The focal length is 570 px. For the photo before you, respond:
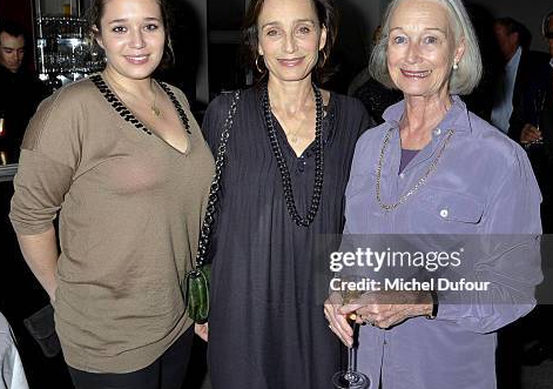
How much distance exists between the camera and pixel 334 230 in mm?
1636

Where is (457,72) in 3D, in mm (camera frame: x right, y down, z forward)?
(468, -317, 1502)

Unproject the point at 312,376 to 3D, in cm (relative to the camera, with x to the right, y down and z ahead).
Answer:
(10, 51, 163)

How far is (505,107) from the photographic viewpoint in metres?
4.96

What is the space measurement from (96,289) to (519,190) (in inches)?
41.9

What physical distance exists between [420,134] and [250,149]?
478 mm

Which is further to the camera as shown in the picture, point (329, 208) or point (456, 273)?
point (329, 208)

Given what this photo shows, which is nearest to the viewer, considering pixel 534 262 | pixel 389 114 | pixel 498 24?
pixel 534 262

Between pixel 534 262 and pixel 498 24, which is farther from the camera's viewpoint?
pixel 498 24

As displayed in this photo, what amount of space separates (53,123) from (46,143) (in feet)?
0.18

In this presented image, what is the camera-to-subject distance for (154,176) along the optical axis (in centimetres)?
150

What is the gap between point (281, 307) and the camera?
1.61 m

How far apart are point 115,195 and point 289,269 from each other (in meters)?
0.52

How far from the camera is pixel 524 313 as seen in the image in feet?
4.16

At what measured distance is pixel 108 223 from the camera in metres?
1.48

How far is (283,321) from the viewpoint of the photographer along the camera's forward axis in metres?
1.61

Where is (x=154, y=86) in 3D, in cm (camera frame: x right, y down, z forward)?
(-38, -34, 178)

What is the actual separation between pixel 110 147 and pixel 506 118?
4175mm

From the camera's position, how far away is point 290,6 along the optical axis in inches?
65.9

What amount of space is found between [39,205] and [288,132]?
73 cm

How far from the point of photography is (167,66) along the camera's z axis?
6.16 ft

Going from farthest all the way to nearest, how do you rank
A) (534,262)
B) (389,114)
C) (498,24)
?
(498,24)
(389,114)
(534,262)

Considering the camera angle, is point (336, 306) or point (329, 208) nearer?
point (336, 306)
